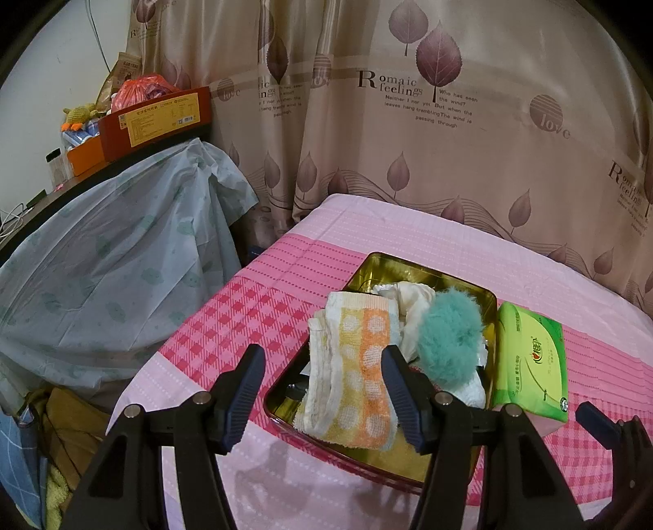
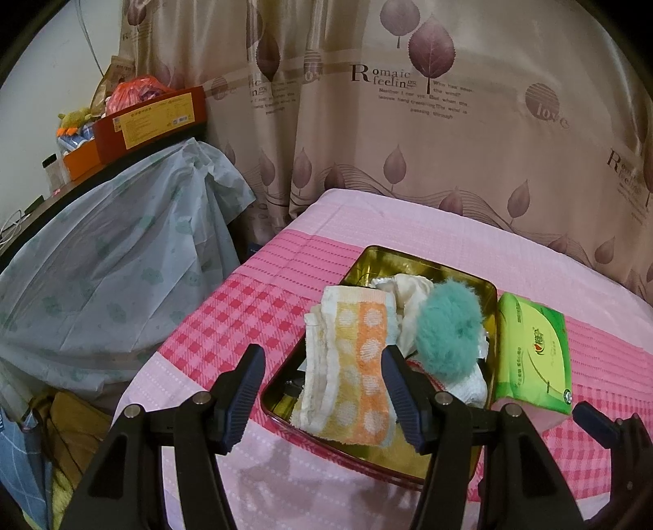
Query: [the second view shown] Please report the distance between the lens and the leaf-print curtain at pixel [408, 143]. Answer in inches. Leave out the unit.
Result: 17.0
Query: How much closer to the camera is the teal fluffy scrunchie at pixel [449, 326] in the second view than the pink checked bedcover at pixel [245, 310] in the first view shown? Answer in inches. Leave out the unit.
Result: 5.9
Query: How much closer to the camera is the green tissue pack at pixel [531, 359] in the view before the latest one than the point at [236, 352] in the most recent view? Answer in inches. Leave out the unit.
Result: 3.5
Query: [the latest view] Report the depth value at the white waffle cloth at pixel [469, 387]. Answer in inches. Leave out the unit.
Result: 6.5
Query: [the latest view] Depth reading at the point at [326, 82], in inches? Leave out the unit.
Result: 15.8
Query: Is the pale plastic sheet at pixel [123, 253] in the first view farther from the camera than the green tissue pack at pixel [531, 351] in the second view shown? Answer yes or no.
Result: yes
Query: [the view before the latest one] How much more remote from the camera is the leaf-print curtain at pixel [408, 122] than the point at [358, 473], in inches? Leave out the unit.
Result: 9.5
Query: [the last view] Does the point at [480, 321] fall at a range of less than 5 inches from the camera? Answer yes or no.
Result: no
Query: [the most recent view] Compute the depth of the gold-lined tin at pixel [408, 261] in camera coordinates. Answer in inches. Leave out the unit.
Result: 12.0
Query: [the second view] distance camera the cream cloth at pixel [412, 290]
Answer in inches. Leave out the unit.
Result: 8.2
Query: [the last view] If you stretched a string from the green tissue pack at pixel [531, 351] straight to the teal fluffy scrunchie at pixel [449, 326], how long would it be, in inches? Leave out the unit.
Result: 4.3
